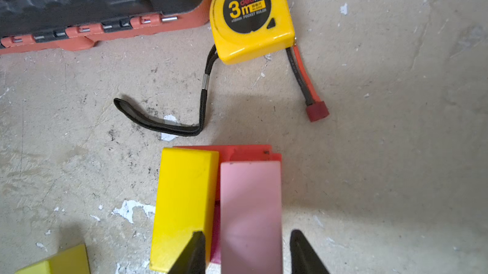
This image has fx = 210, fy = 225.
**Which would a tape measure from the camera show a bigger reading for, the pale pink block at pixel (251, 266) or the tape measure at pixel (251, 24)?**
the tape measure

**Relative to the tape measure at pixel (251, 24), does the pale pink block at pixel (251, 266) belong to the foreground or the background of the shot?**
the foreground

